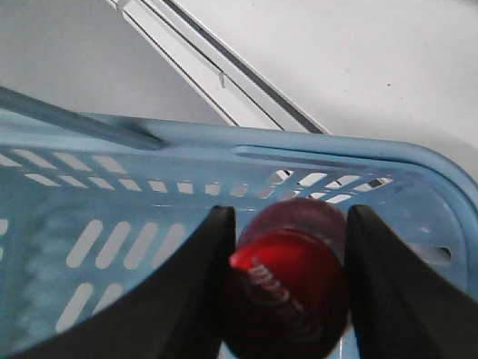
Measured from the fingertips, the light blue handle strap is 11 centimetres away.
